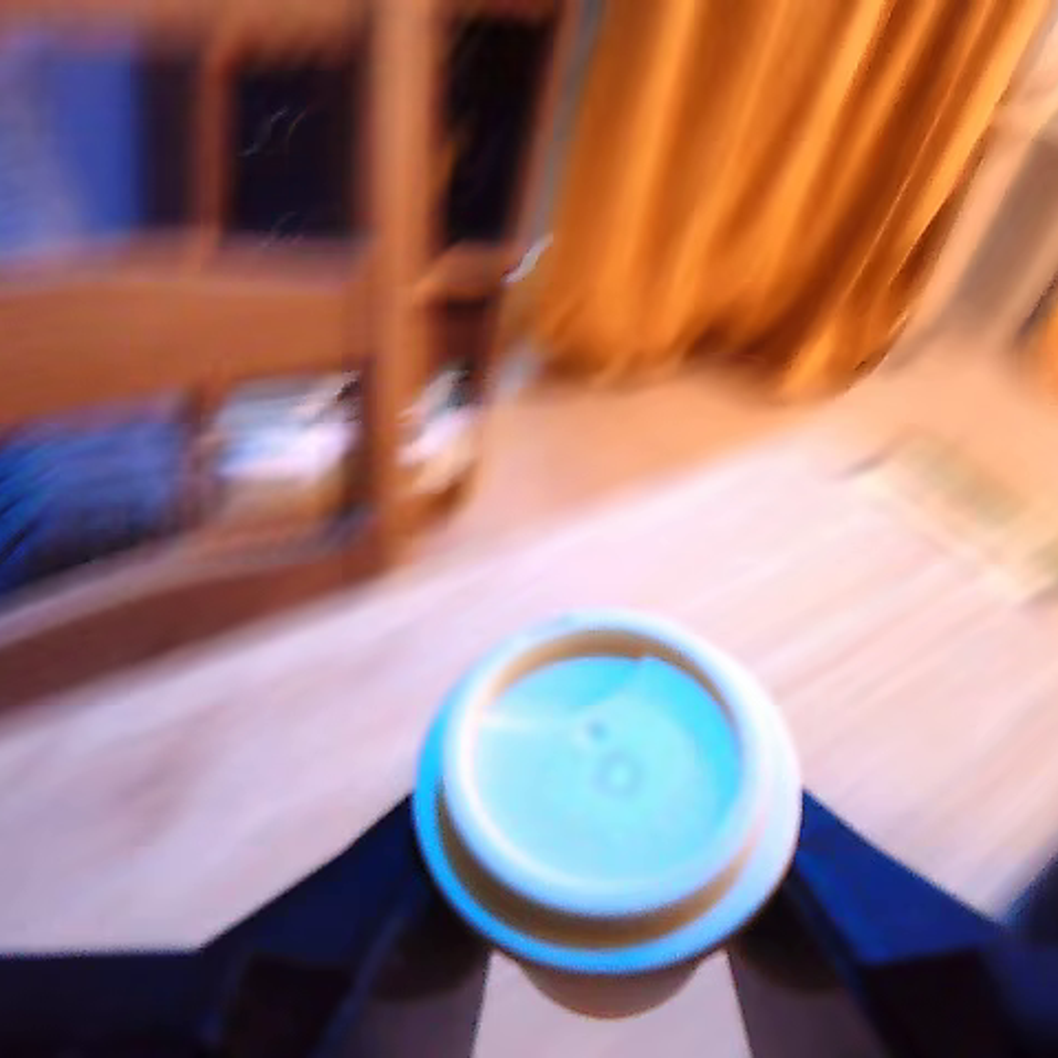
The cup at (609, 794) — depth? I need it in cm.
about 9.0 cm
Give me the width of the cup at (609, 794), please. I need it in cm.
about 3.4 cm
